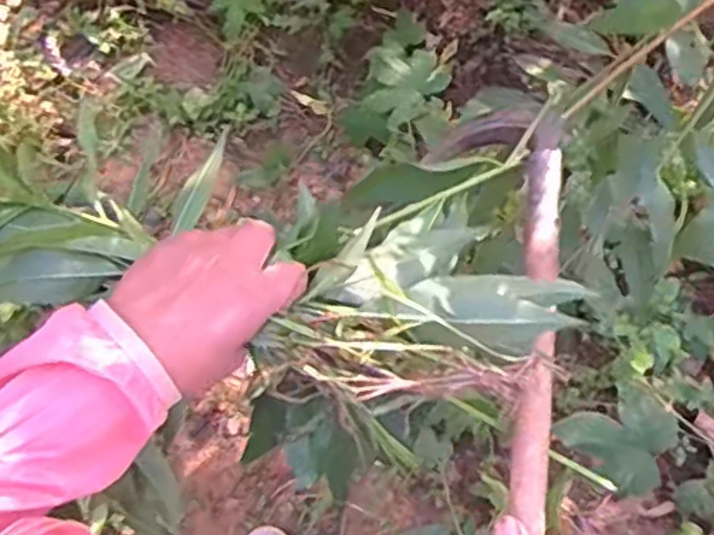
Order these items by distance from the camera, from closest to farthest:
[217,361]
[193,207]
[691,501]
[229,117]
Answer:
1. [217,361]
2. [193,207]
3. [691,501]
4. [229,117]

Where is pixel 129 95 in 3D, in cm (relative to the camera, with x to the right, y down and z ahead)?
(-45.5, -34.4, 162.2)

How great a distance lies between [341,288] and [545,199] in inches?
6.72

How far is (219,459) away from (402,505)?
0.329 metres

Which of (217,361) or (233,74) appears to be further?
(233,74)

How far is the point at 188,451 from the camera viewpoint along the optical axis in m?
1.420

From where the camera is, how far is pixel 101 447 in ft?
1.435

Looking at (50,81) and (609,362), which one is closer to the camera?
(609,362)

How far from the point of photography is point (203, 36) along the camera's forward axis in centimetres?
171.0

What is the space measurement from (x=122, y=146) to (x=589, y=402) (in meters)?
1.023

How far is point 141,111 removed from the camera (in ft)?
5.354

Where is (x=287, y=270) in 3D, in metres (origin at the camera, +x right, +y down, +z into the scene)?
(-0.042, 0.002, 0.484)

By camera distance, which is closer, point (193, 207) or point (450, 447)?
point (193, 207)

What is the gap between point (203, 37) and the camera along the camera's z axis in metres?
1.710

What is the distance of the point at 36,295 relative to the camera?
0.499 metres

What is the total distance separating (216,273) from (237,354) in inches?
1.93

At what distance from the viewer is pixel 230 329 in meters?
0.462

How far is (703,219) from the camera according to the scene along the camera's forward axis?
4.653 ft

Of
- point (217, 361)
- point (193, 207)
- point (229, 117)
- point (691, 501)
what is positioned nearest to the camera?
point (217, 361)

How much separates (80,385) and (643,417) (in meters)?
1.010

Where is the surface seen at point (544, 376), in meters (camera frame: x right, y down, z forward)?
(0.117, 0.068, 0.503)

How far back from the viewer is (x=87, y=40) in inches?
63.49

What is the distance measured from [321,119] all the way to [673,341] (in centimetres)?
79.2
